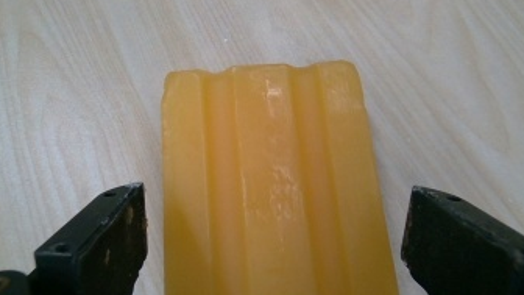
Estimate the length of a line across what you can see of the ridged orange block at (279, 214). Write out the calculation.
Real size ≈ 7.3 cm
Edge pixels: (164, 218), (382, 211)
Size in pixels = sqrt((382 - 164)^2 + (218 - 211)^2) = 218 px
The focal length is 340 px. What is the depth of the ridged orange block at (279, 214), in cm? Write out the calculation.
Depth = focal length * real size / size in pixels = 340 * 7.3 / 218 = 11.4 cm
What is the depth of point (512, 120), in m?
0.15
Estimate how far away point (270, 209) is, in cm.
11.3
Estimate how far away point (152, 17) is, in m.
0.16
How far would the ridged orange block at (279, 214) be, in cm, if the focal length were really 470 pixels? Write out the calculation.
Depth = focal length * real size / size in pixels = 470 * 7.3 / 218 = 15.7 cm
